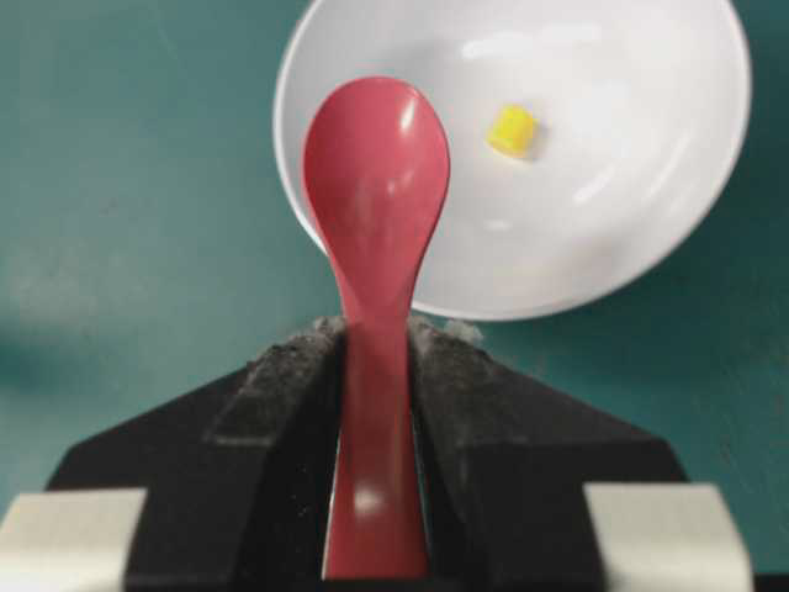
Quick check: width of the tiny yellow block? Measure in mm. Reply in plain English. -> The tiny yellow block: about 16 millimetres.
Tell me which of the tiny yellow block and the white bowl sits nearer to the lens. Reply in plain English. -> The white bowl is in front.
